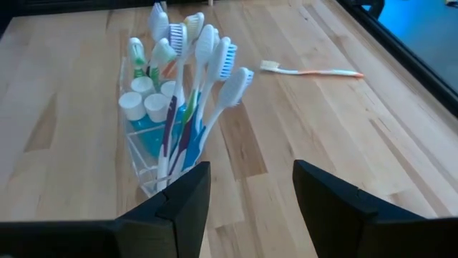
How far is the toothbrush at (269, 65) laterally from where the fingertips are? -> right: 0.052 m
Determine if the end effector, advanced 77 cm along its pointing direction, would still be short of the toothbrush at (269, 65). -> no
